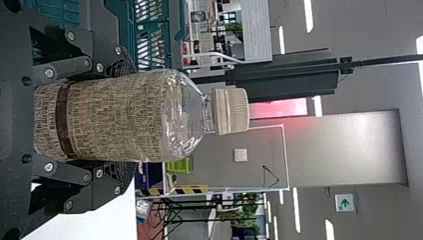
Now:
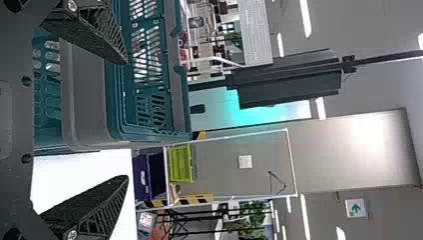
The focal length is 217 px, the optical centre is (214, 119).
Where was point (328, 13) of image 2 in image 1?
[331, 9]
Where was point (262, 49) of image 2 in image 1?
[263, 47]
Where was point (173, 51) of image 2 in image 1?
[176, 55]
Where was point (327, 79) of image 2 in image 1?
[324, 79]
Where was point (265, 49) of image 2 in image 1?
[266, 47]
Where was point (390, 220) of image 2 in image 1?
[376, 215]
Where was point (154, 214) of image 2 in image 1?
[150, 202]
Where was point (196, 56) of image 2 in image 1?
[196, 51]
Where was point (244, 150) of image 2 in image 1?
[241, 144]
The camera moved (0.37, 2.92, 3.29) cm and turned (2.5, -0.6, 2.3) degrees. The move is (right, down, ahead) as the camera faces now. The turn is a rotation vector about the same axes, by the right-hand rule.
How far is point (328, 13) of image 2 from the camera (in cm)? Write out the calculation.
Match in image 1: (331, 9)
Lens distortion: small
Corrected for the turn = (331, 9) rotated by (-2.5, 0.6, -2.3) degrees = (327, 16)
Parallax in y = 16 - 13 = 3 px, too small to triangulate
Depth: about 333.6 cm
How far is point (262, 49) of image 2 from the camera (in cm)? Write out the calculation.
Match in image 1: (263, 47)
Lens distortion: small
Corrected for the turn = (263, 47) rotated by (-2.5, 0.6, -2.3) degrees = (262, 55)
Parallax in y = 55 - 49 = 6 px, too small to triangulate
Depth: about 154.2 cm
